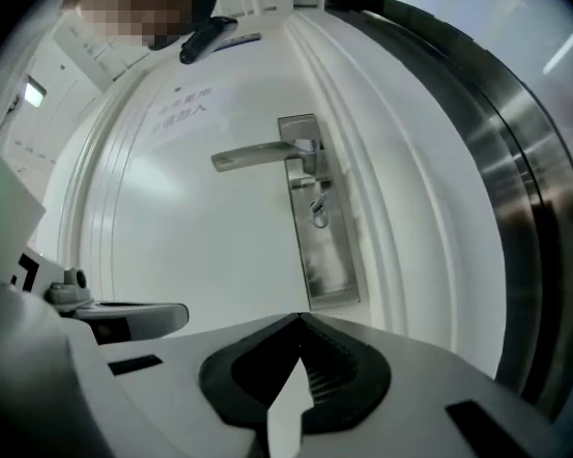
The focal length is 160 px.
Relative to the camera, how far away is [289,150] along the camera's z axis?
0.174 metres

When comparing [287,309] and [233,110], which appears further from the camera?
[233,110]

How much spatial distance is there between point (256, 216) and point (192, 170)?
165mm

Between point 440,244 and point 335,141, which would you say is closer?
point 440,244

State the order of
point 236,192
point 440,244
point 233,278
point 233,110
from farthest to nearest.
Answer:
point 233,110, point 236,192, point 233,278, point 440,244

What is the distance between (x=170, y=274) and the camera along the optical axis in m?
0.227

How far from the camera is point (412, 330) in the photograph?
13.3 centimetres

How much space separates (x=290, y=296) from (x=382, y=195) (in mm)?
181

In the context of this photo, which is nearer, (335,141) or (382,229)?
(382,229)

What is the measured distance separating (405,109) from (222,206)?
34.6cm

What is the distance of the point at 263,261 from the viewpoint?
21.4cm

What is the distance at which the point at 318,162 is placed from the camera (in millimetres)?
222

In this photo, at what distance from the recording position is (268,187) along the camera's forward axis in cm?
23.8

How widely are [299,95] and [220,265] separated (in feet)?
1.190

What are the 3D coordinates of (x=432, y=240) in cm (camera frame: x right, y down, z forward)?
(17.5, 1.2, 14.3)

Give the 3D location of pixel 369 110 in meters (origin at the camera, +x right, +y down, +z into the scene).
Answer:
(0.129, -0.195, 0.200)

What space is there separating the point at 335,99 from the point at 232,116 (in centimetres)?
20.6

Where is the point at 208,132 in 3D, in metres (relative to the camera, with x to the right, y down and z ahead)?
(-0.163, -0.200, 0.283)

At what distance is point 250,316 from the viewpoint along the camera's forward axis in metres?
0.198

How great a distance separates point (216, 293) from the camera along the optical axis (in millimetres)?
212

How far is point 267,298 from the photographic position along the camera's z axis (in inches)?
7.93

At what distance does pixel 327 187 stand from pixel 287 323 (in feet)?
0.594

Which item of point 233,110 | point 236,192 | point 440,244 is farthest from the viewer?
point 233,110
